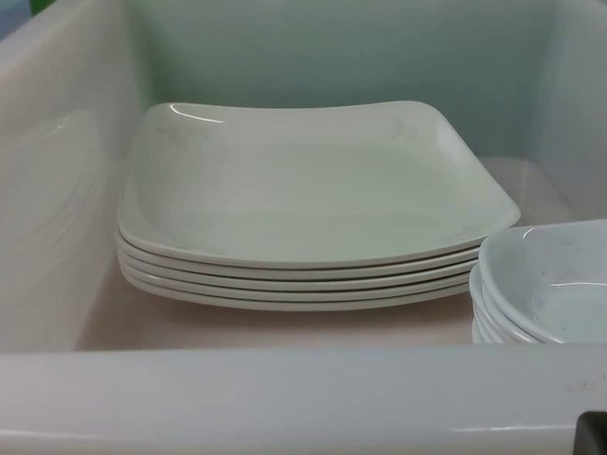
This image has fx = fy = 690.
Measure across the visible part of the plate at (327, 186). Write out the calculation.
Physical size ≈ 22.2 cm
Opposite edges: (123, 187), (497, 183)
Size in the image = √((497 - 123)² + (187 - 183)²) = 374 px
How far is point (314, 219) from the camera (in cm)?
43.0
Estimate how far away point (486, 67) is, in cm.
55.2
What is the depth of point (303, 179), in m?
0.471
